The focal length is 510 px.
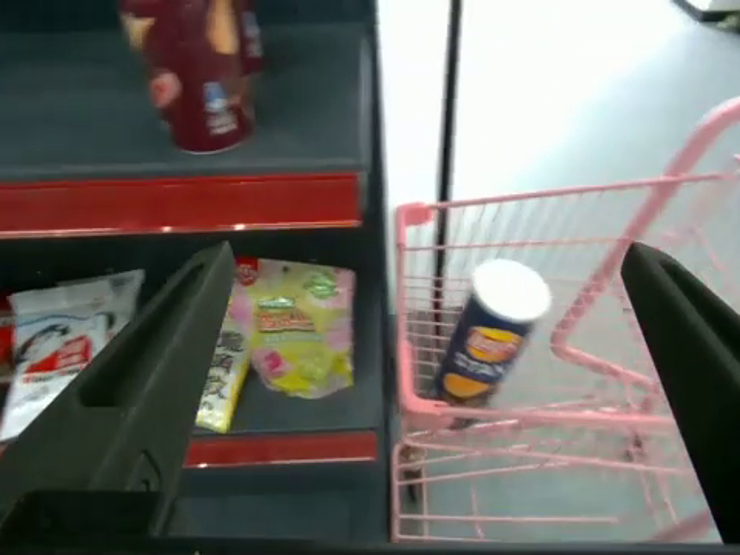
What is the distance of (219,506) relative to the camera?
100.3 cm

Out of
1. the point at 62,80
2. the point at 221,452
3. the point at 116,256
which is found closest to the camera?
the point at 62,80

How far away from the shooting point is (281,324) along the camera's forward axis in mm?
644

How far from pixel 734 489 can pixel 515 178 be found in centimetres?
217.7

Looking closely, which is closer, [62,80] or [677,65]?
[62,80]

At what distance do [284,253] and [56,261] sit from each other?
1.225 feet

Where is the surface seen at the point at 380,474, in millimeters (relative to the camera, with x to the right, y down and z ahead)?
(19, 402, 1023)

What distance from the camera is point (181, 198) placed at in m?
0.374

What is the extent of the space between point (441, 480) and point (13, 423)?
2.586ft

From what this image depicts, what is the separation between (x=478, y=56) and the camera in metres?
2.733

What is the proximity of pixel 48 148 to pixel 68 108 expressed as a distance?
7.3cm

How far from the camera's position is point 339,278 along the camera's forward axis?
0.610 metres

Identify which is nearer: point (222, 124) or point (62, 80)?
point (222, 124)

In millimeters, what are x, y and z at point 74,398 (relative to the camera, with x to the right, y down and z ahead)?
(-45, 18, 77)

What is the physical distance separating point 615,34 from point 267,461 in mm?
3152

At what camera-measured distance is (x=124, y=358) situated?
8.6cm

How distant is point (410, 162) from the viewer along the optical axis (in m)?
2.037

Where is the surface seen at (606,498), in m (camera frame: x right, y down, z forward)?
(0.532, 0.499, 1.112)

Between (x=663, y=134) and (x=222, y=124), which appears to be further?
(x=663, y=134)

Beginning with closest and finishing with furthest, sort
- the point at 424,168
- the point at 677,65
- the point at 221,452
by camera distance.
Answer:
the point at 221,452 < the point at 424,168 < the point at 677,65

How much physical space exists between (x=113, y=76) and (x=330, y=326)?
1.162 feet

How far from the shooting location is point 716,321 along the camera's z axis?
3.62 inches

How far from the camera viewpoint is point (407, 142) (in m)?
2.153
